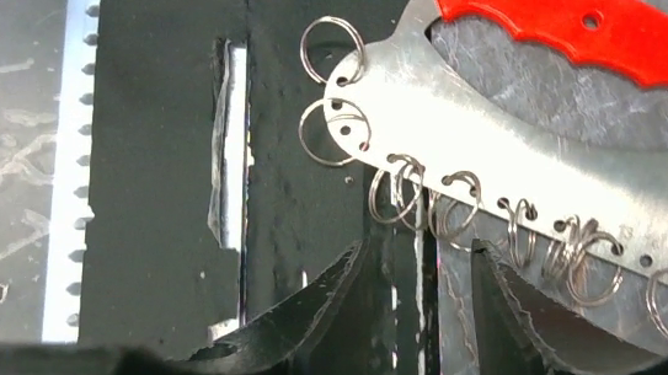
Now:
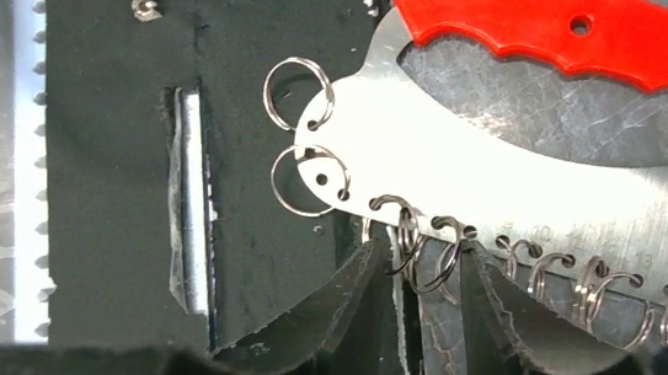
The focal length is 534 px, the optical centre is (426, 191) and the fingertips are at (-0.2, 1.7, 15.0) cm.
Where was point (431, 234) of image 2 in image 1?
[441, 191]
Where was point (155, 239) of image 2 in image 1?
[195, 177]
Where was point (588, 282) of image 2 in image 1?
[575, 245]
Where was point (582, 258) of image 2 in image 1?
[572, 225]
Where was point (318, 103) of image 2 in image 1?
[349, 63]
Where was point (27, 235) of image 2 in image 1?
[67, 165]
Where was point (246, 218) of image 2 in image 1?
[281, 165]
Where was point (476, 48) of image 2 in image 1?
[502, 30]
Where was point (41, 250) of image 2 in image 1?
[81, 180]
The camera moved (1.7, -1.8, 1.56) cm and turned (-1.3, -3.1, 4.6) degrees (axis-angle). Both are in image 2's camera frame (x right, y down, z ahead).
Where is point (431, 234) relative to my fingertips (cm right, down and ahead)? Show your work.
Same point in image 1: (441, 191)
Lens distortion: small
Without the rotation = (441, 191) rotated by (1.3, 3.1, -4.6) degrees = (469, 177)
Parallax in y = 177 - 234 = -57 px
Pixels from centre = 177 - 191 = -14 px
Depth = (focal length * move down - pixels from centre * move ahead) / parallax = (534 * (-1.8) - (-14) * 1.56) / (-57) = (-961.2 - (-21.84)) / (-57) = -939.36 / (-57) = 16.5 cm
Right of the camera = (x - centre x) * depth / focal length = (431 - 426) * 16.5 / 534 = 0.2 cm
Down from the camera = (y - centre y) * depth / focal length = (234 - 191) * 16.5 / 534 = 1.3 cm
Offset = (right, down, depth) - fingertips = (0.2, 1.3, 16.5) - (-0.2, 1.7, 15.0) = (0.4, -0.4, 1.5) cm
Would the fingertips close on that exact spot? maybe
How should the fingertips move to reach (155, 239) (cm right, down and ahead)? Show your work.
Same point in image 1: (195, 177)
Lens distortion: small
Without the rotation = (195, 177) rotated by (1.3, 3.1, -4.6) degrees = (228, 182)
Parallax in x = 228 - 155 = 73 px
Pixels from centre = 228 - 426 = -198 px
Depth = (focal length * move right - pixels from centre * move ahead) / parallax = (534 * 1.7 - (-198) * 1.56) / 73 = (907.8 - (-308.88)) / 73 = 1216.68 / 73 = 16.7 cm
Right of the camera = (x - centre x) * depth / focal length = (155 - 426) * 16.7 / 534 = -8.5 cm
Down from the camera = (y - centre y) * depth / focal length = (239 - 191) * 16.7 / 534 = 1.5 cm
Offset = (right, down, depth) - fingertips = (-8.5, 1.5, 16.7) - (-0.2, 1.7, 15.0) = (-8.3, -0.2, 1.7) cm
Would the fingertips close on that exact spot? no
